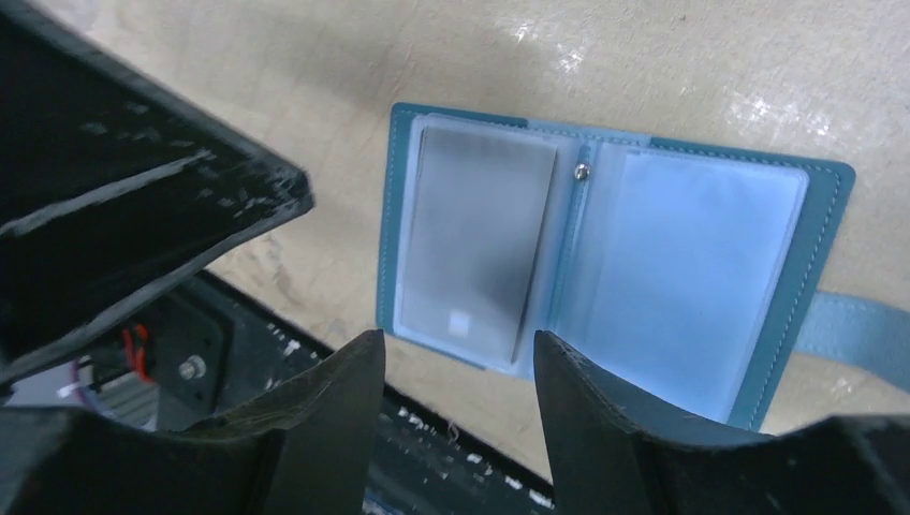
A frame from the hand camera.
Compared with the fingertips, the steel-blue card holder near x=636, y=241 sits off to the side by 2.4 inches to the right.
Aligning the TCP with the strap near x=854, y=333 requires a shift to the right.
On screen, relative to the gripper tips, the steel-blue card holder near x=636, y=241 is higher.
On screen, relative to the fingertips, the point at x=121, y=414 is lower.
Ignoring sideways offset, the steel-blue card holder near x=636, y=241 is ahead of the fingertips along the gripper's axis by 1.2 inches.
